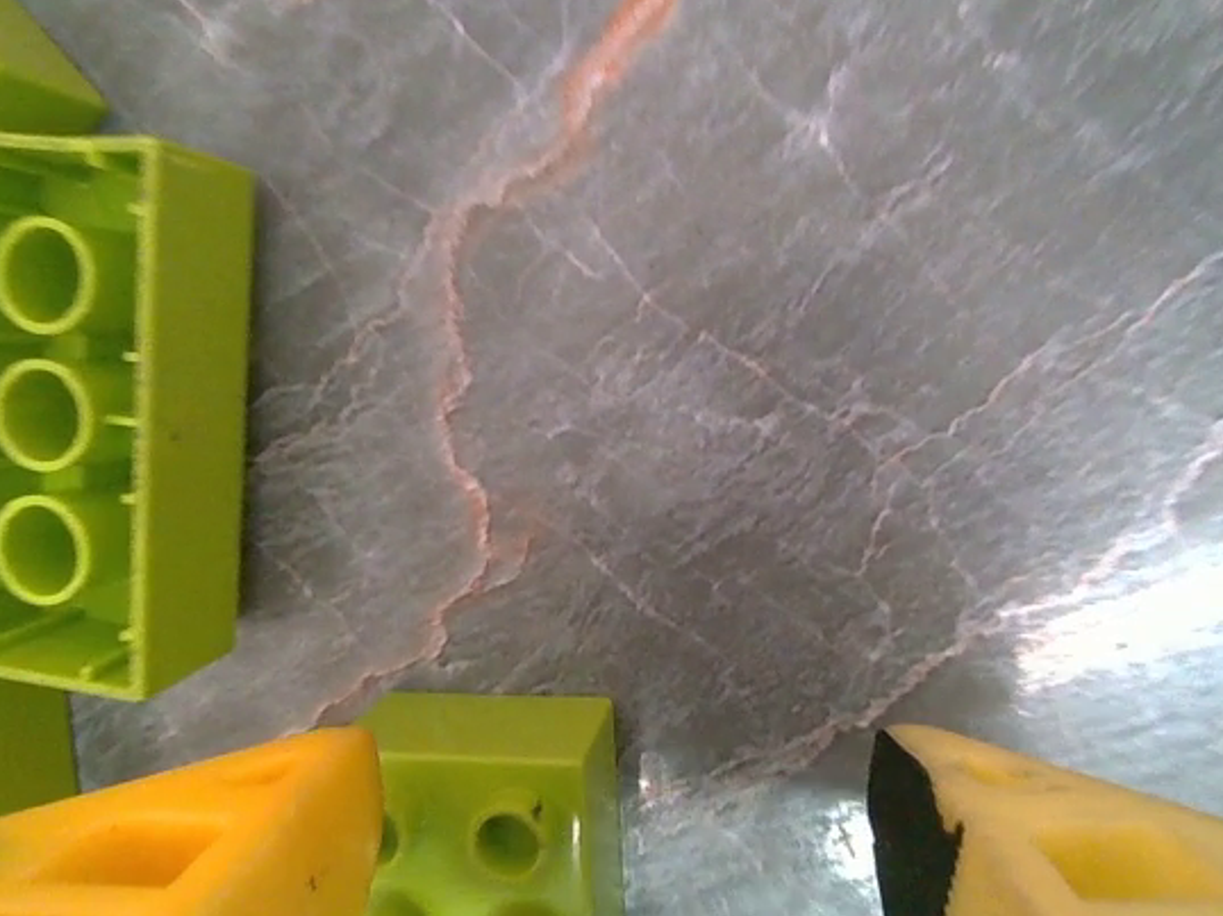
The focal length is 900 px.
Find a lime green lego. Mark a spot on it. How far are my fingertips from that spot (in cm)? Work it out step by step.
Where the fingertips would meet: pixel (609, 776), depth ~ 9.4 cm
Lime green lego: pixel (501, 885), depth ~ 10.1 cm
Forward = object depth - fingertip depth = 10.1 - 9.4 = 0.7 cm
Right of the fingertips ~ -1.2 cm
Down from the fingertips ~ 1.5 cm
Distance = sqrt(forward**2 + right**2 + down**2) = sqrt(0.7**2 + (-1.2)**2 + 1.5**2) = 2.0 cm
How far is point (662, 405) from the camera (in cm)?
11.1
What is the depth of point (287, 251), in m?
0.119
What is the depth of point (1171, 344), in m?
0.100
